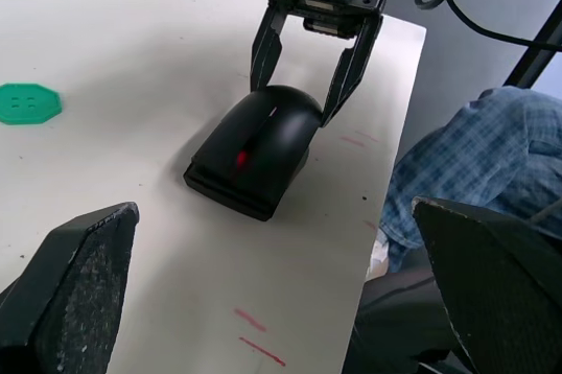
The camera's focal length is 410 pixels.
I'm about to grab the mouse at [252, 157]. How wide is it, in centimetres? Best guess: 5.7 cm.
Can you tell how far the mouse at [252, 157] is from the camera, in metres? 0.239 m from the camera.
